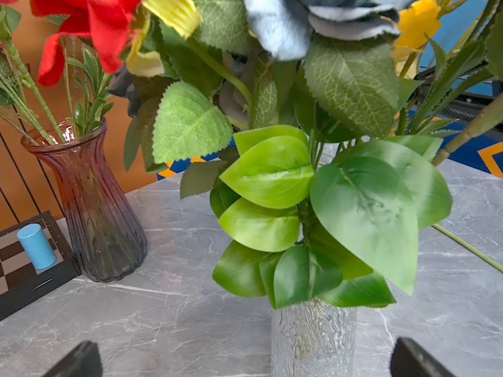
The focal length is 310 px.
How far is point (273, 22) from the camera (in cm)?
11.3
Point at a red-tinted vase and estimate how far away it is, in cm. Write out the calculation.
Position in the image: (109, 243)
Opposite edges: (59, 124), (129, 273)
Span in pixels = sqrt((129 - 59)^2 + (273 - 124)^2) = 165 px
Real span: about 22.1 cm
Depth = focal length * real span / span in pixels = 310 * 22.1 / 165 = 41.5 cm
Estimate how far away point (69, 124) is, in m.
0.375
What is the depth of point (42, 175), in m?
0.586
